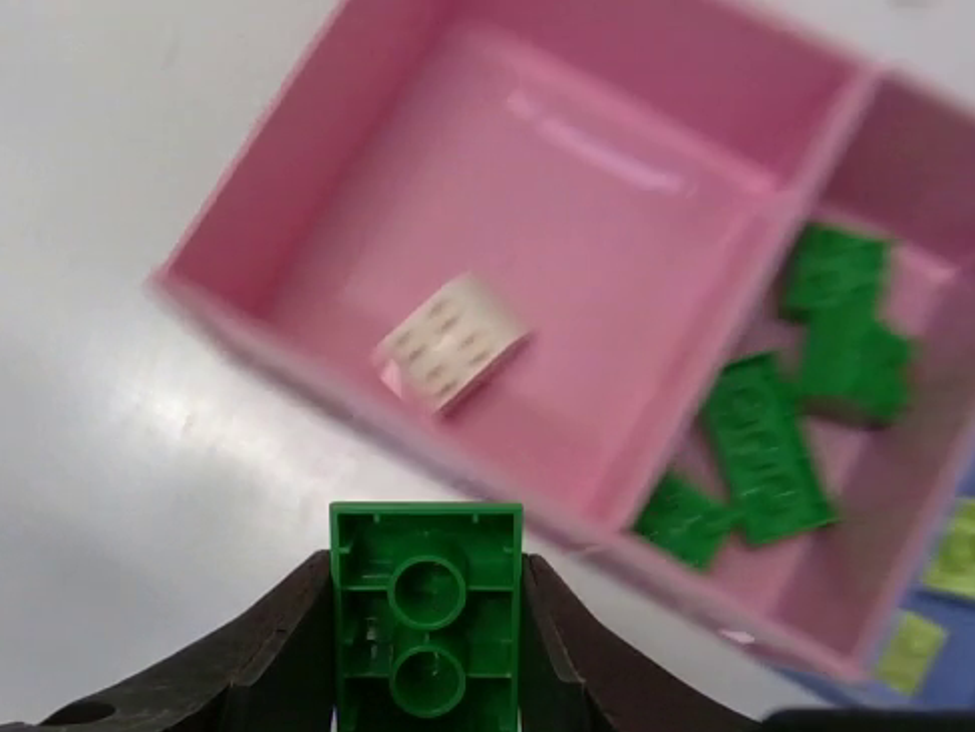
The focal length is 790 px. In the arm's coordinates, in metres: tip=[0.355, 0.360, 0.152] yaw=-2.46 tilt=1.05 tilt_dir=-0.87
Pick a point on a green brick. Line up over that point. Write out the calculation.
Green brick: at (426, 570)
Where the gripper would land: (428, 574)
Offset right in the image: about 0.000 m
Offset up in the image: about 0.000 m
Image right, in the arm's axes = (cos(yaw), sin(yaw)) = (cos(-2.46), sin(-2.46)) = (-0.777, -0.630)
Image up, in the arm's axes = (-sin(yaw), cos(yaw)) = (0.630, -0.777)
Move = offset right * image right + offset up * image up = 0.000 * (-0.777, -0.630) + 0.000 * (0.630, -0.777) = (0.000, 0.000) m
New position = tip + move = (0.355, 0.360) + (0.000, 0.000) = (0.355, 0.360) m
Length of the move = sqrt(0.000^2 + 0.000^2) = 0.000 m
Lined up before the move (within 0.02 m)? 0.000 < 0.02, so yes
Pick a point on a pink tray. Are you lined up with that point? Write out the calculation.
Pink tray: at (622, 159)
Where the gripper would land: (428, 574)
Offset right in the image: about 0.063 m
Offset up in the image: about 0.164 m
Image right, in the arm's axes = (cos(yaw), sin(yaw)) = (cos(-2.46), sin(-2.46)) = (-0.777, -0.630)
Image up, in the arm's axes = (-sin(yaw), cos(yaw)) = (0.630, -0.777)
Move = offset right * image right + offset up * image up = 0.063 * (-0.777, -0.630) + 0.164 * (0.630, -0.777) = (0.054, -0.167) m
New position = tip + move = (0.355, 0.360) + (0.054, -0.167) = (0.409, 0.193) m
Length of the move = sqrt(0.054^2 + (-0.167)^2) = 0.176 m
Lined up (within 0.02 m)? 0.176 >= 0.02, so no
